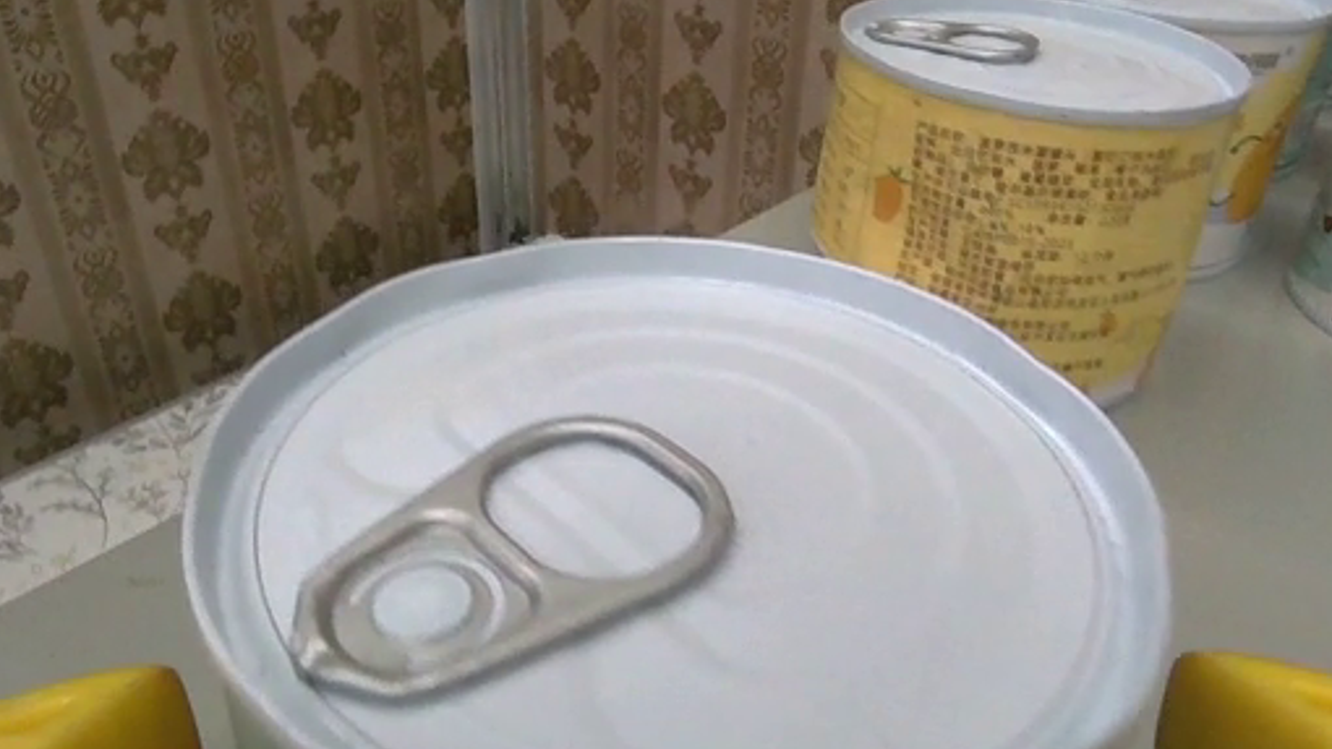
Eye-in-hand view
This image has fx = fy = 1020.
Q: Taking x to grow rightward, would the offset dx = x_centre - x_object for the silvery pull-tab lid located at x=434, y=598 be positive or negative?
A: positive
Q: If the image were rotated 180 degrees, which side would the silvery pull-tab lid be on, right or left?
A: right
